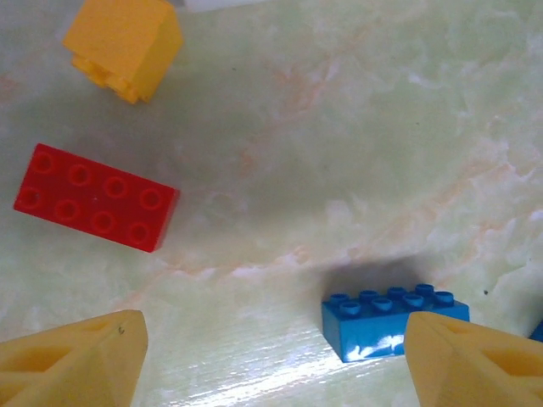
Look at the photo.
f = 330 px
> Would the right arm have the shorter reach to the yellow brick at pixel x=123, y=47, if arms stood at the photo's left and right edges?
no
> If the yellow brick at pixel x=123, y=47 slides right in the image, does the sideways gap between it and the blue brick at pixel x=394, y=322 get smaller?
yes
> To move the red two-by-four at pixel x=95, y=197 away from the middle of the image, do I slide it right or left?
left
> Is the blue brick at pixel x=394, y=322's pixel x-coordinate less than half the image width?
no
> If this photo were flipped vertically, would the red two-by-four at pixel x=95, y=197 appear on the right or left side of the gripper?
left
